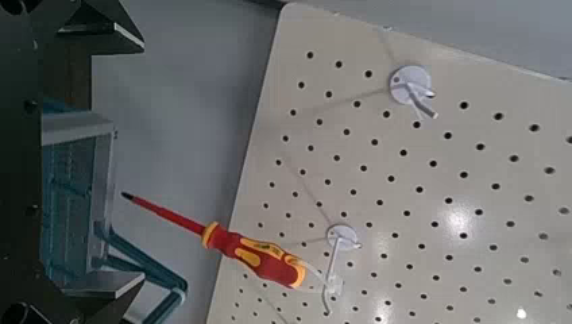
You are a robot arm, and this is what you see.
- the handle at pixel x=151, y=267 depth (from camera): 31.3 centimeters.
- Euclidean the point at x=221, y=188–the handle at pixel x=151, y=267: 12.7 centimeters.
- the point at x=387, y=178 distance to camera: 29.4 centimeters.
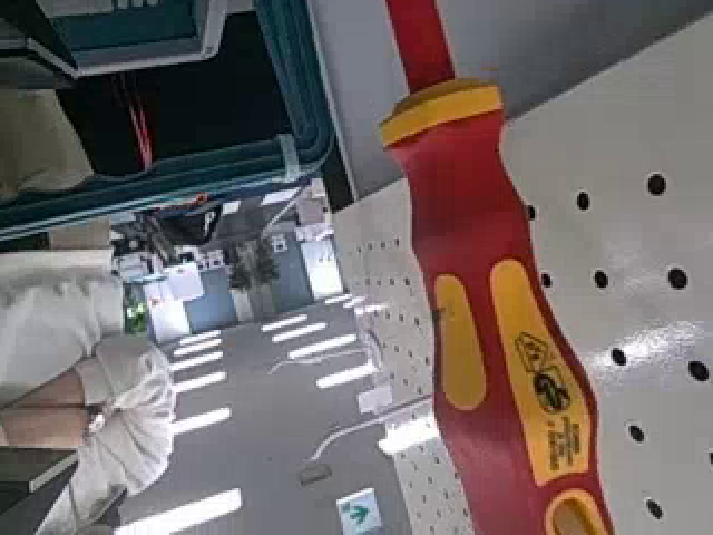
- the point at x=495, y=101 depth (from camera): 9.1 centimeters.
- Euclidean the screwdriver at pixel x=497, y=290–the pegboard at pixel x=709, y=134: 8.9 centimeters.
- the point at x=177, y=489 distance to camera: 290.6 centimeters.
